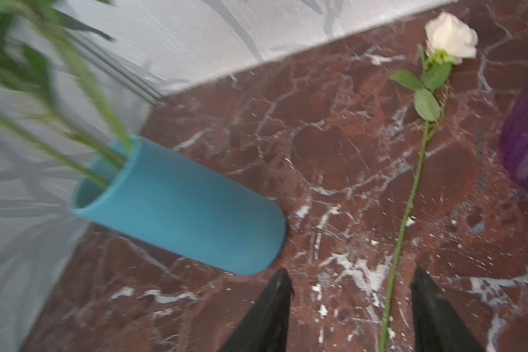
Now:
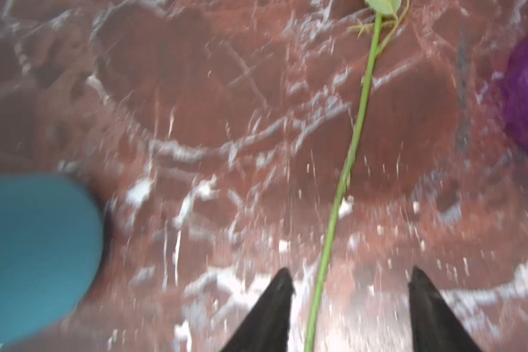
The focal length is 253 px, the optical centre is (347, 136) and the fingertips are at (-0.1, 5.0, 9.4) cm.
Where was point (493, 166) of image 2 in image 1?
[503, 199]
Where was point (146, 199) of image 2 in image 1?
[305, 216]
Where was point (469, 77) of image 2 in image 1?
[483, 149]
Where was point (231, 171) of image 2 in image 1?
[348, 202]
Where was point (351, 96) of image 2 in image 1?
[413, 162]
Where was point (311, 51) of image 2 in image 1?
[391, 141]
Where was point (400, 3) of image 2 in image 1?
[439, 115]
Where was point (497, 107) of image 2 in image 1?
[502, 165]
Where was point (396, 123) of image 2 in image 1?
[439, 175]
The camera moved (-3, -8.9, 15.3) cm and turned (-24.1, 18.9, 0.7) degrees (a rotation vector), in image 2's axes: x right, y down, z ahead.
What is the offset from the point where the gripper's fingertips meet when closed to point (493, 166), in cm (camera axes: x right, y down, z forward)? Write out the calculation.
Same point in image 1: (503, 199)
Lens distortion: small
With the camera's turn undone = (503, 199) rotated by (24.1, -18.9, -0.7) degrees = (402, 88)
Disparity in x = 402 − 493 = -91 px
Pixels from centre = 402 − 347 = 55 px
Depth = (focal length × move right − pixels from centre × move ahead) ÷ disparity = (253 × (-3) − 55 × 15.3) ÷ (-91) = (-759 − 841.5) ÷ (-91) = -1600.5 ÷ (-91) = 17.6 cm
Right of the camera = (x − centre x) × depth ÷ focal length = (493 − 347) × 17.6 ÷ 253 = 10.2 cm
Down from the camera = (y − centre y) × depth ÷ focal length = (166 − 136) × 17.6 ÷ 253 = 2.1 cm
From the fingertips = (right, down, depth) − fingertips = (10.2, 2.1, 17.6) − (-0.1, 5.0, 9.4) = (10.3, -2.9, 8.2) cm
Would the fingertips close on that exact spot? no
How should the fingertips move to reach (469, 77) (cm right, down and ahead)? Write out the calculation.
Same point in image 1: (483, 149)
Lens distortion: small
With the camera's turn undone = (483, 149) rotated by (24.1, -18.9, -0.7) degrees = (393, 41)
Disparity in x = 393 − 469 = -76 px
Pixels from centre = 393 − 347 = 46 px
Depth = (focal length × move right − pixels from centre × move ahead) ÷ disparity = (253 × (-3) − 46 × 15.3) ÷ (-76) = (-759 − 703.8) ÷ (-76) = -1462.8 ÷ (-76) = 19.2 cm
Right of the camera ≈ 9.3 cm
Down from the camera ≈ -4.2 cm
From the fingertips = (right, down, depth) − fingertips = (9.3, -4.2, 19.2) − (-0.1, 5.0, 9.4) = (9.4, -9.2, 9.8) cm
Would the fingertips close on that exact spot? no
